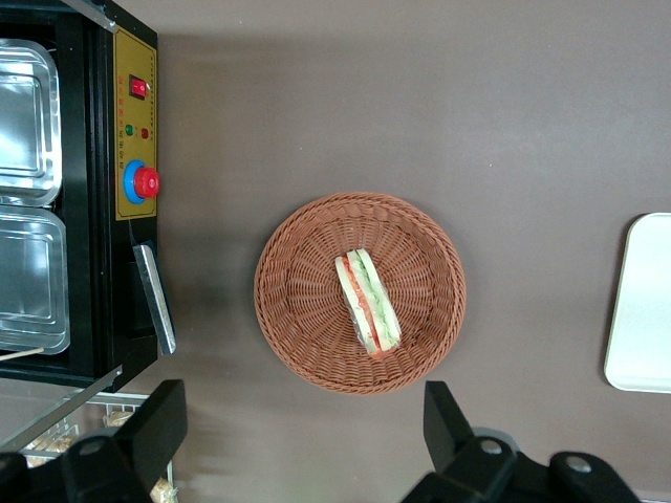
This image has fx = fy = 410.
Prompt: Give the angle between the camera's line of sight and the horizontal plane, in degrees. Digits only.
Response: 78

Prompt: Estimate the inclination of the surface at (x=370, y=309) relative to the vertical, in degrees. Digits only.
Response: 56

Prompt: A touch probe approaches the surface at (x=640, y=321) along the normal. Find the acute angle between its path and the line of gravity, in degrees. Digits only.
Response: 1

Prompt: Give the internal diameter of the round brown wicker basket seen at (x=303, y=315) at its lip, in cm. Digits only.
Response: 27.5

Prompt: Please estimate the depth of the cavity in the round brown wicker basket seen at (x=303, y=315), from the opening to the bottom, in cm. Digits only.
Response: 4.5

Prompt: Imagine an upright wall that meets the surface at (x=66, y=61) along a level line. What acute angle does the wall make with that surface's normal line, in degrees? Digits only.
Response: 1

